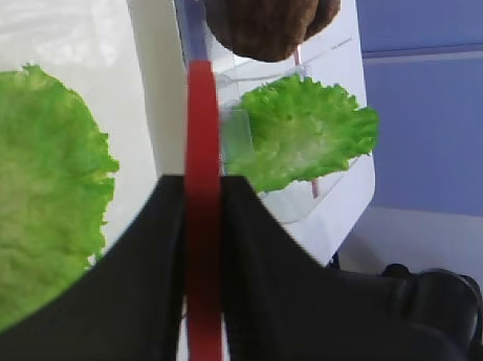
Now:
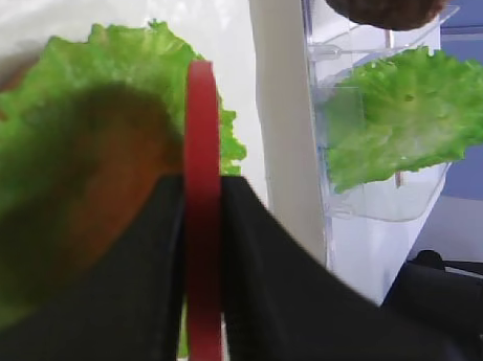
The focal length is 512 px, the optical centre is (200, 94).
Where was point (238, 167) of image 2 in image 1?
[112, 179]
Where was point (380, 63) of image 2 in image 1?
[264, 88]
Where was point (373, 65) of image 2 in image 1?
[259, 90]
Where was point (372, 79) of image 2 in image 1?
[260, 102]
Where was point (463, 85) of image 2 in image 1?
[331, 105]
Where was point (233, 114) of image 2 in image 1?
[105, 135]
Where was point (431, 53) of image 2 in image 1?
[302, 80]
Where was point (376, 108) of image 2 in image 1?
[265, 127]
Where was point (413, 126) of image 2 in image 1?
[295, 141]
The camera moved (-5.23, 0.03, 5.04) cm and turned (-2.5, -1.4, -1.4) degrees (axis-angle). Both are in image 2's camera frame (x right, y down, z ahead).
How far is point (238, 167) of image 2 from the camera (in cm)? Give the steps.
In image 1: (112, 179)
Lens distortion: small
Corrected for the turn = (112, 179) rotated by (2.5, 1.4, 1.4) degrees = (124, 154)
Parallax in x = 124 - 238 = -114 px
Pixels from centre = 124 - 200 = -76 px
Depth = (focal length · move right - pixels from centre · move ahead) / parallax = (512 · (-5.23) - (-76) · 5.04) / (-114) = (-2677.76 - (-383.04)) / (-114) = -2294.72 / (-114) = 20.1 cm
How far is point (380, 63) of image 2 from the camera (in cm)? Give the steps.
In image 1: (264, 88)
Lens distortion: small
Corrected for the turn = (264, 88) rotated by (2.5, 1.4, 1.4) degrees = (277, 67)
Parallax in x = 277 - 380 = -103 px
Pixels from centre = 277 - 200 = 77 px
Depth = (focal length · move right - pixels from centre · move ahead) / parallax = (512 · (-5.23) - 77 · 5.04) / (-103) = (-2677.76 - 388.08) / (-103) = -3065.84 / (-103) = 29.8 cm
